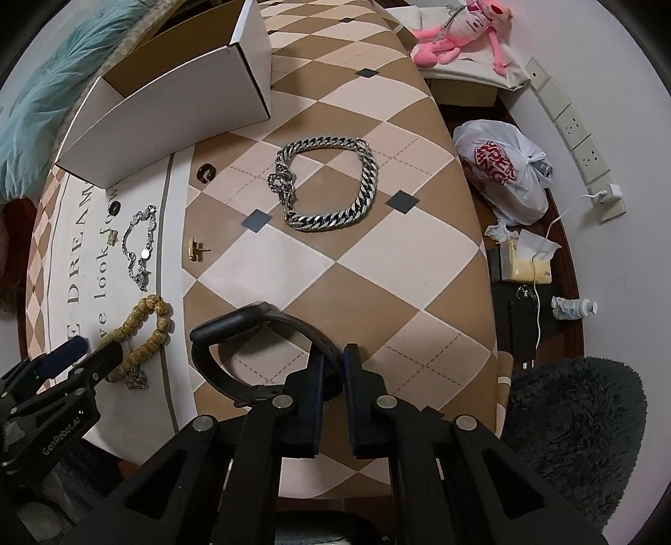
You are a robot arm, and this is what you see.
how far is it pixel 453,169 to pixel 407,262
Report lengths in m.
~0.068 m.
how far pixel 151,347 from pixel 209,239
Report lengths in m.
~0.081 m.
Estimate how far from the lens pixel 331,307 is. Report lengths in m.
~0.131 m.
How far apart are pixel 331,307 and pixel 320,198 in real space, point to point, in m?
~0.060 m.
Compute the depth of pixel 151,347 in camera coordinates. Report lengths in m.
~0.135 m.
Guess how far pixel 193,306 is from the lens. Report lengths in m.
~0.139 m.
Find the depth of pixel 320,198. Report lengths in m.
~0.139 m.
